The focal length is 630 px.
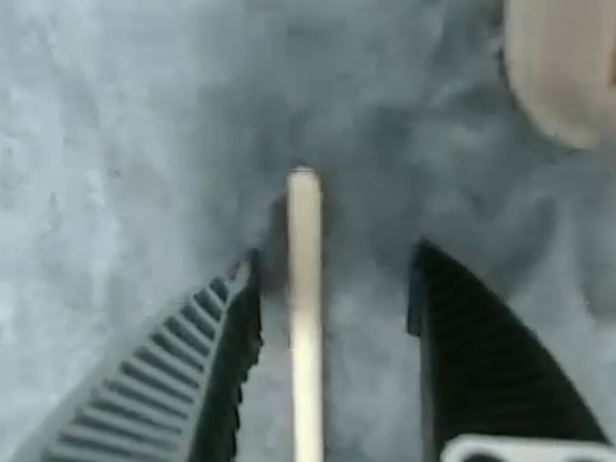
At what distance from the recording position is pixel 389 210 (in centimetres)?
11.0

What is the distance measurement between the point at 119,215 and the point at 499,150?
67 millimetres

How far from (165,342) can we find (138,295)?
0.083 feet

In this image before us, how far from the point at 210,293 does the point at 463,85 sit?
5.3 cm

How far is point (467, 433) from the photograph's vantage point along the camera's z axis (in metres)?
0.083

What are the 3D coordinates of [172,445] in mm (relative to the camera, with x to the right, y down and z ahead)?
(-17, 27, 84)

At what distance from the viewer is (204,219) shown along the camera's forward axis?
113 mm

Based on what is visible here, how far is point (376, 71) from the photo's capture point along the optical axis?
0.321ft

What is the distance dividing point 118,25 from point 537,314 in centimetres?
8.7

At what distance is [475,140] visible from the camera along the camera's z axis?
0.102m

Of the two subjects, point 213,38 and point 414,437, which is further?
point 414,437

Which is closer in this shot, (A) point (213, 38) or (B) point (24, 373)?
(A) point (213, 38)

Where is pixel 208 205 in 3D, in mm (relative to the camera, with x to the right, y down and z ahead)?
(-17, -4, 112)

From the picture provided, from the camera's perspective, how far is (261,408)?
135 mm

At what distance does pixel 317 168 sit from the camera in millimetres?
107

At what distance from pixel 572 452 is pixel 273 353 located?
6.3 centimetres

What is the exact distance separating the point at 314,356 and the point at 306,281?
1.8 centimetres

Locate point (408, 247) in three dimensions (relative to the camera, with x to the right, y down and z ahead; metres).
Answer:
(0.018, 0.003, 0.114)

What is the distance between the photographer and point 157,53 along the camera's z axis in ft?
0.320

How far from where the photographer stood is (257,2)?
93 millimetres
